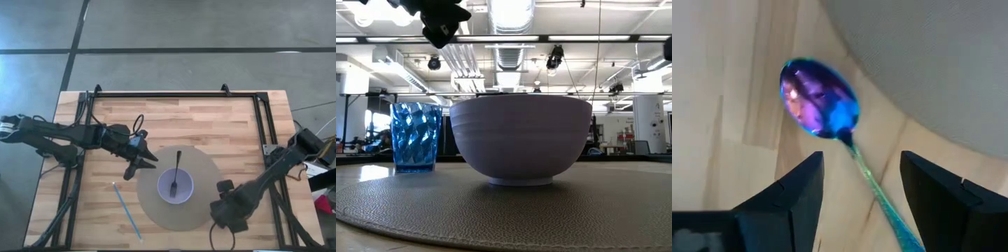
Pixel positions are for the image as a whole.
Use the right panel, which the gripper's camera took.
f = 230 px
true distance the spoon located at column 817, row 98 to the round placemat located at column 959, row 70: 10 centimeters.
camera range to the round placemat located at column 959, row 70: 16 centimeters.
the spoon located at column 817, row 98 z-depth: 15 centimeters.
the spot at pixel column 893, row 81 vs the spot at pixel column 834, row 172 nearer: The spot at pixel column 893, row 81.
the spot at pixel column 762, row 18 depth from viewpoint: 16 centimeters.
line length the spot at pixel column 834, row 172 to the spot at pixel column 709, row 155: 11 centimeters.
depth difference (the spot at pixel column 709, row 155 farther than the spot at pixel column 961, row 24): 6 centimeters.
